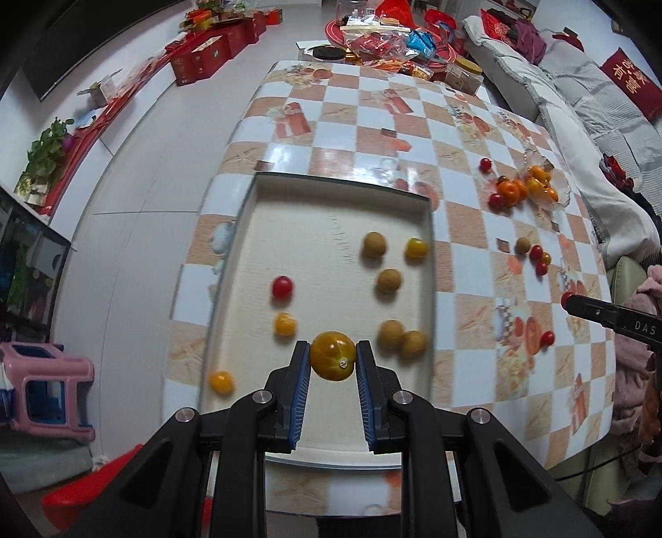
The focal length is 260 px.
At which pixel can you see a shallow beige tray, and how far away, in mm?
[331,190], 291 mm

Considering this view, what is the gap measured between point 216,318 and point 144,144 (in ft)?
5.056

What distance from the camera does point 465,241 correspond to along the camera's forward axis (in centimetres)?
30.2

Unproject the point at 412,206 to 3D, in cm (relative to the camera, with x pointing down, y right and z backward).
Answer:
(-9.3, 9.7, -29.5)

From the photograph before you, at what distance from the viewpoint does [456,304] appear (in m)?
0.275

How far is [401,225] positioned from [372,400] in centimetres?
25.4

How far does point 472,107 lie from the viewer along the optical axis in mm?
419

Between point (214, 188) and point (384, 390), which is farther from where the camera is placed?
point (214, 188)

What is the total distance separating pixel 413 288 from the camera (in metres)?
0.275

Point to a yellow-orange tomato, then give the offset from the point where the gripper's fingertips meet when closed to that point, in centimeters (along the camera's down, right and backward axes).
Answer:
[333, 361], offset (0.1, 0.0, 1.9)

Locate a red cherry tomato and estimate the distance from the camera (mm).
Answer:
(282, 287), 243 mm

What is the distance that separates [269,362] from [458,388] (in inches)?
8.17

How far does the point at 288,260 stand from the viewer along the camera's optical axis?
0.272 meters

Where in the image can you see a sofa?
(579, 91)

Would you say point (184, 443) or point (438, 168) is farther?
point (438, 168)

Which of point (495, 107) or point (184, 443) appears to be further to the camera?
point (495, 107)

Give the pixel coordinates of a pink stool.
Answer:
(45, 389)

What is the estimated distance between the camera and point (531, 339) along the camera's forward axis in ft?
0.873

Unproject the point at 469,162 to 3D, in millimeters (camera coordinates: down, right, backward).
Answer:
(-202, 230, -353)

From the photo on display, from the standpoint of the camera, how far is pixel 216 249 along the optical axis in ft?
0.885

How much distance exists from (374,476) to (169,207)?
116.8 centimetres

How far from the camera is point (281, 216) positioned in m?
0.289

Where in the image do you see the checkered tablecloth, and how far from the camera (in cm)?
(372, 108), 37.8 cm
